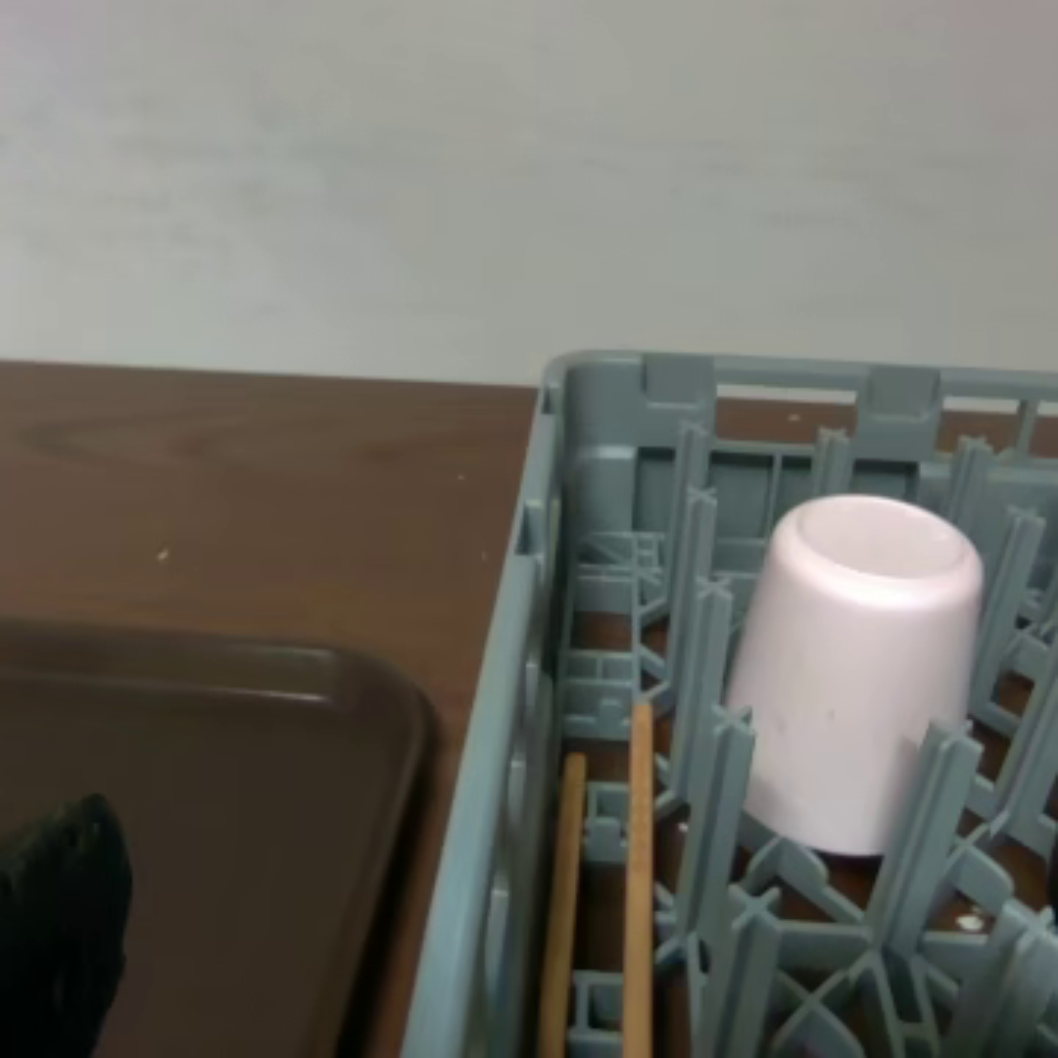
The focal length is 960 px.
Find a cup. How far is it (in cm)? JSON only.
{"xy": [856, 662], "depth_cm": 24.3}
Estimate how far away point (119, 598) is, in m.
0.406
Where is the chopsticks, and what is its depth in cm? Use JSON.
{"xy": [639, 900], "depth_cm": 26.3}
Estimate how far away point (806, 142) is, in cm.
52.5
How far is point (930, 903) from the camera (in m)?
0.242
